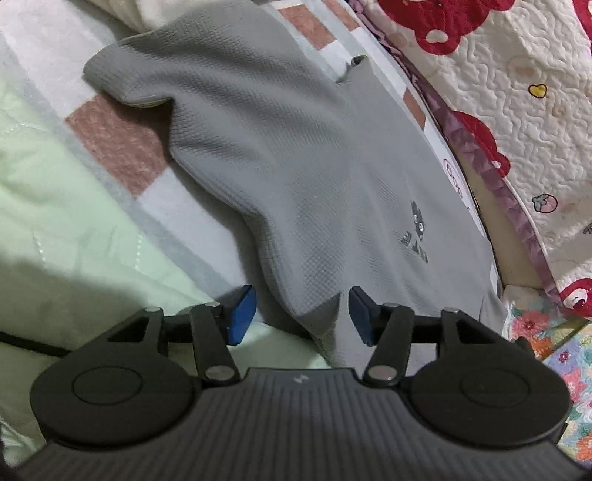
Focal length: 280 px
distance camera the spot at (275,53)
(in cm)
17.3
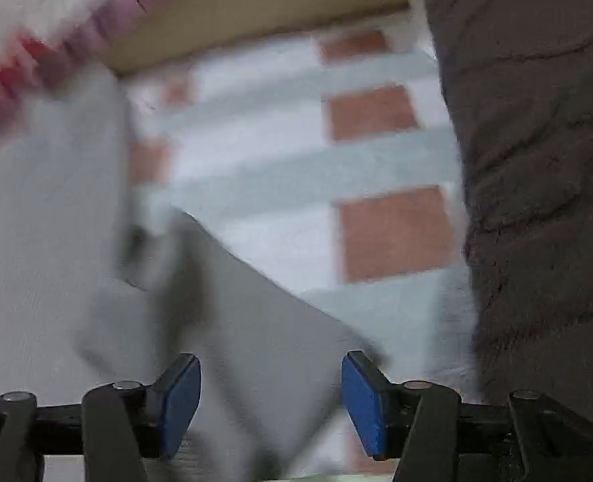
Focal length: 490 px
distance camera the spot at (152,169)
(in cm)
39.7
